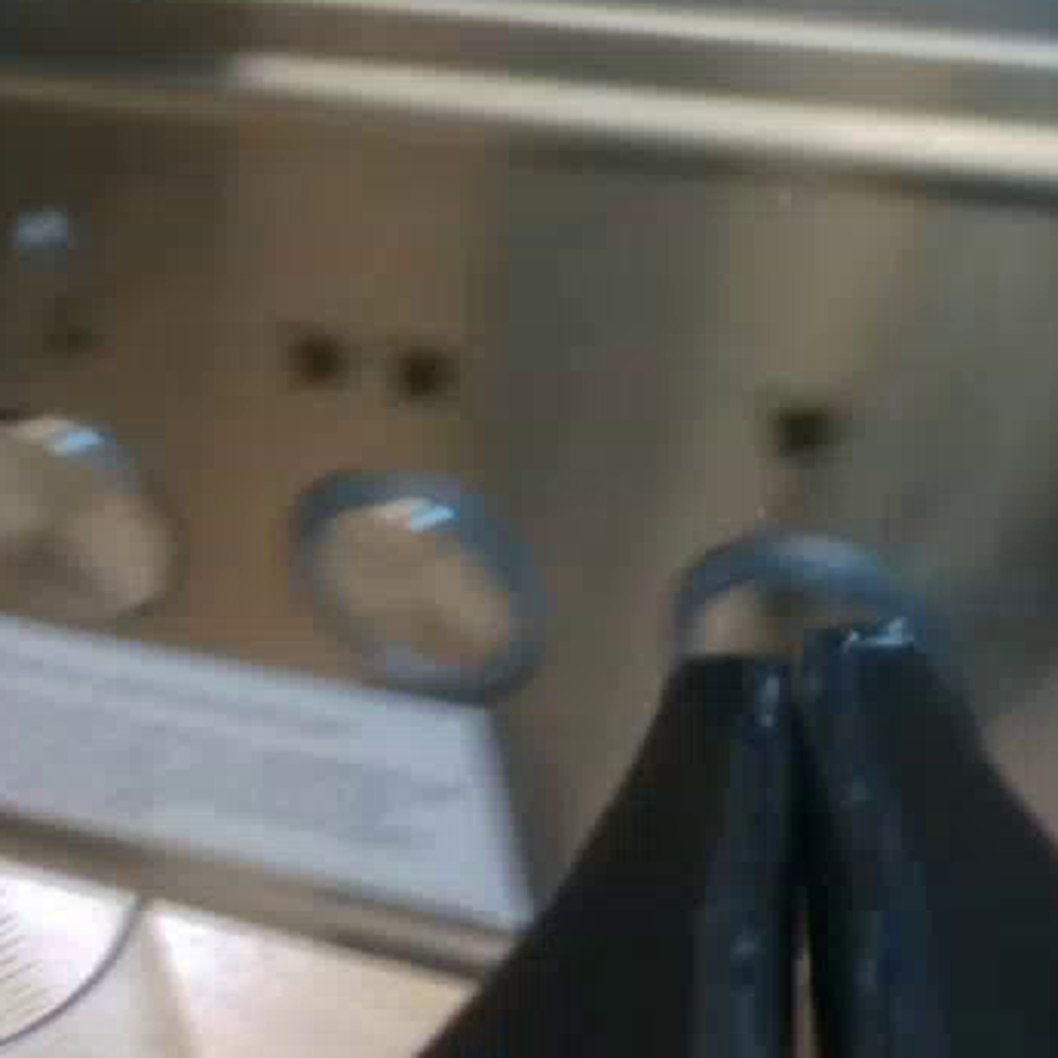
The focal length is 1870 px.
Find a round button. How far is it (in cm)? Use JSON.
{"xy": [418, 581], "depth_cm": 13.5}
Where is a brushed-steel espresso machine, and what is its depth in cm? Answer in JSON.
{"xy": [437, 130], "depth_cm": 11.2}
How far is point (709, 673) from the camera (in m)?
0.107
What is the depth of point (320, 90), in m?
0.114
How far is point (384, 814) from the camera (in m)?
0.153
